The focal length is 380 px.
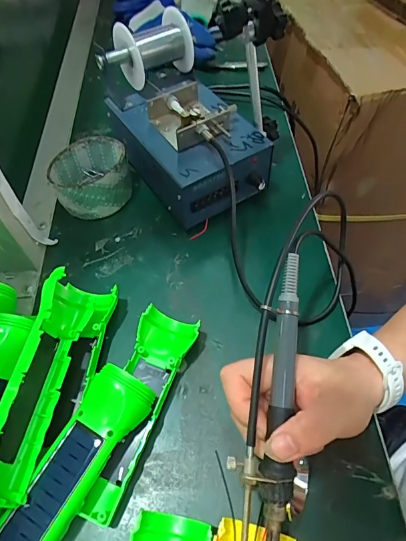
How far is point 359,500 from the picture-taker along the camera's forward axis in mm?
278

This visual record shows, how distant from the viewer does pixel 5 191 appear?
0.347 m

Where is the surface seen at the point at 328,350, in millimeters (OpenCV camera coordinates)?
(113, 72, 346)

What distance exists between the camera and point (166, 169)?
1.244ft

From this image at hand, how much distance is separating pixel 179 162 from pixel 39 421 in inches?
10.26

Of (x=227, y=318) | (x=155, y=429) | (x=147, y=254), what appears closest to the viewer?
(x=155, y=429)

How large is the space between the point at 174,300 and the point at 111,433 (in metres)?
0.137

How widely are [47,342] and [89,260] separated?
4.79 inches

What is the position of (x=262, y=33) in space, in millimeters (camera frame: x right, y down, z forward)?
(56, -226, 366)

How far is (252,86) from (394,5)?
34.9cm

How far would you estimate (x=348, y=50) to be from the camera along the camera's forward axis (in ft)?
1.791

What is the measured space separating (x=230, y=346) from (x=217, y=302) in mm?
49

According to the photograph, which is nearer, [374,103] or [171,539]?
[171,539]

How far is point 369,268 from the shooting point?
818mm

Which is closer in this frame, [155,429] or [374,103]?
[155,429]

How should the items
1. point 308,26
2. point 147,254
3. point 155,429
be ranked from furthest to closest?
1. point 308,26
2. point 147,254
3. point 155,429

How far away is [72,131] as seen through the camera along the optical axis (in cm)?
53.5

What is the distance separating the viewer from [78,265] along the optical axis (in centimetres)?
40.5

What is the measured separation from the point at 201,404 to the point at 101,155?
311 mm

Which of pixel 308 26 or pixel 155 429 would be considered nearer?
pixel 155 429

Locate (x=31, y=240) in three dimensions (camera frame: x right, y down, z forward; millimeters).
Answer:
(-173, -31, 386)

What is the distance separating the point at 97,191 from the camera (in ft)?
1.350

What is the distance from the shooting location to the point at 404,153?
0.580 m
